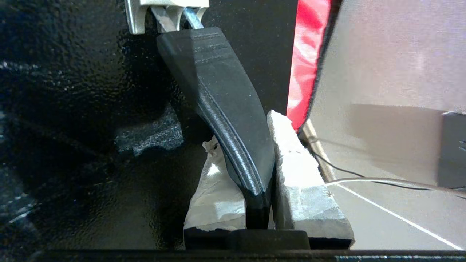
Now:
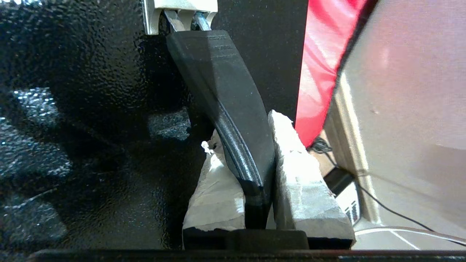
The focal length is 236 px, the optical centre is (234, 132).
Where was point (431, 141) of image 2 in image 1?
[349, 101]
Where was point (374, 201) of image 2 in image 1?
[328, 165]
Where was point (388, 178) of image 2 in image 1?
[331, 140]
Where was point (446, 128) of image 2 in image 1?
[355, 88]
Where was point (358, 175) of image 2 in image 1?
[309, 142]
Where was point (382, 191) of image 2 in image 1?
[331, 153]
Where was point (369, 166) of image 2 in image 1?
[316, 132]
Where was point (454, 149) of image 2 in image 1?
[364, 105]
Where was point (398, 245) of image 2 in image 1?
[353, 200]
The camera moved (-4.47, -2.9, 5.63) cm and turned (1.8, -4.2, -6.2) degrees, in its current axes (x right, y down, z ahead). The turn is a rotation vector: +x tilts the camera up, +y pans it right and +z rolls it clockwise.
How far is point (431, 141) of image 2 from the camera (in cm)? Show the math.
Match in image 1: (349, 101)
Lens distortion: small
With the camera's turn undone = (349, 101) rotated by (-1.8, 4.2, 6.2) degrees = (373, 121)
Shift in x = 373 - 431 = -58 px
Pixels from centre = 373 - 234 = 139 px
Depth = (focal length * move right - pixels from centre * move ahead) / shift = (236 * (-4.47) - 139 * 5.63) / (-58) = (-1054.92 - 782.57) / (-58) = -1837.49 / (-58) = 31.7 cm
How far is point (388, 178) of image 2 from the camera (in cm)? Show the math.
Match in image 1: (331, 140)
Lens distortion: small
With the camera's turn undone = (331, 140) rotated by (-1.8, 4.2, 6.2) degrees = (350, 160)
Shift in x = 350 - 388 = -38 px
Pixels from centre = 350 - 234 = 116 px
Depth = (focal length * move right - pixels from centre * move ahead) / shift = (236 * (-4.47) - 116 * 5.63) / (-38) = (-1054.92 - 653.08) / (-38) = -1708 / (-38) = 44.9 cm
